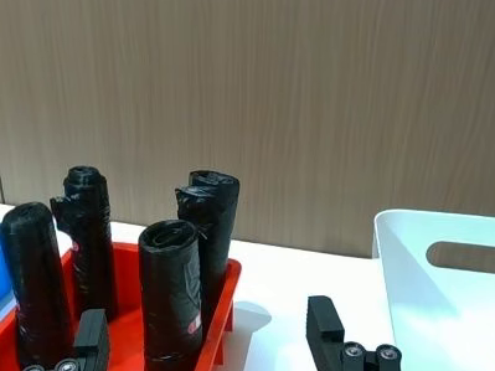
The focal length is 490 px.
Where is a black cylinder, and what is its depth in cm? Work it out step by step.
Pixel: (166, 243)
Opposite edges: (143, 322), (200, 320)
Apparent size = sqrt((200 - 143)^2 + (322 - 320)^2) = 57 px
True size: about 4.2 cm
Distance from the camera = focal length * true size / apparent size = 490 * 4.2 / 57 = 36.1 cm
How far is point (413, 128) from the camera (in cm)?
54.3
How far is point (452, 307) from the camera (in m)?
0.491
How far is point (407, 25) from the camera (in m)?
0.508
